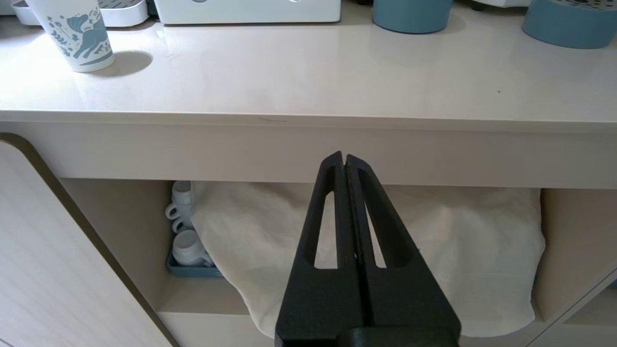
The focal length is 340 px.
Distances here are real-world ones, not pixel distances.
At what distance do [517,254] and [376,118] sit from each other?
508 mm

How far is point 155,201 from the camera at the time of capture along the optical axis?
2.272ft

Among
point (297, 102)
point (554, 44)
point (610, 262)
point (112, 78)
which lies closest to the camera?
point (297, 102)

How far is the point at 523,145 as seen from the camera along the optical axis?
0.362m

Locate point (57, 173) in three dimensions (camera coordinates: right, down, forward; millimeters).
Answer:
(-313, 0, 431)

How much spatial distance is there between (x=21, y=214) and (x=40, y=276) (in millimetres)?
181

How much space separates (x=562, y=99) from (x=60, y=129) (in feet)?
1.798

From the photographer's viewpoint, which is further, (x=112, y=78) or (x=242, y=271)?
(x=242, y=271)

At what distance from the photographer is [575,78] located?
403 mm

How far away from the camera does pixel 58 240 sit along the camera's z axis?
508 millimetres

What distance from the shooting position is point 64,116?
362 millimetres

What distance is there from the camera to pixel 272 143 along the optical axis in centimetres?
37.4

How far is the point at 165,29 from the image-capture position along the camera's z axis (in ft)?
1.706

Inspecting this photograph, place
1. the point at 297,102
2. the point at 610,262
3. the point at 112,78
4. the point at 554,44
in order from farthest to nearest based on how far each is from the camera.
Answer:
the point at 610,262 > the point at 554,44 > the point at 112,78 > the point at 297,102

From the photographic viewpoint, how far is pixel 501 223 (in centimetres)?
63.5

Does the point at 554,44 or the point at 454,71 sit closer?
the point at 454,71

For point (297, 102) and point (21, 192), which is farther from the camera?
point (21, 192)

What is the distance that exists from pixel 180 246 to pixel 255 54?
45.6 cm

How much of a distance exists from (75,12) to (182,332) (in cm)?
66.1

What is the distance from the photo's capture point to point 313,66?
16.78 inches

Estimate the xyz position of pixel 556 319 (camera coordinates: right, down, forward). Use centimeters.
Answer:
(49.2, 29.1, 66.2)

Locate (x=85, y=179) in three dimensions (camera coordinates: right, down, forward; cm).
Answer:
(-31.4, 0.9, 48.8)

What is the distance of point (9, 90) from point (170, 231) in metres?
0.434
